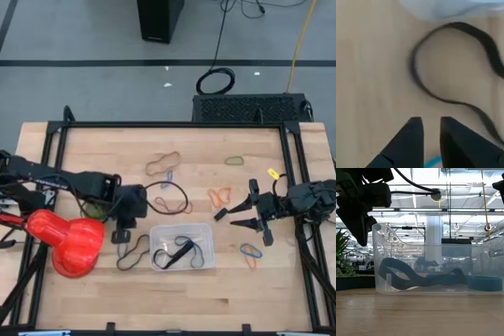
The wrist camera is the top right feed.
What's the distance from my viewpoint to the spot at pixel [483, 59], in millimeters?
The depth is 204 mm.
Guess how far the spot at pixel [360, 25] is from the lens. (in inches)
I'd estimate 7.2 in.
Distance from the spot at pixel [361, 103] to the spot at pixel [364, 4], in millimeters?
It's about 64 mm.
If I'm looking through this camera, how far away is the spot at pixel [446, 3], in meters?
Maybe 0.196 m.
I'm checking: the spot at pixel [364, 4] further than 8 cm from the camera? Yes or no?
yes
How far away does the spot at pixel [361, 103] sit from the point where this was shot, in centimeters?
It's about 18.3 cm away.
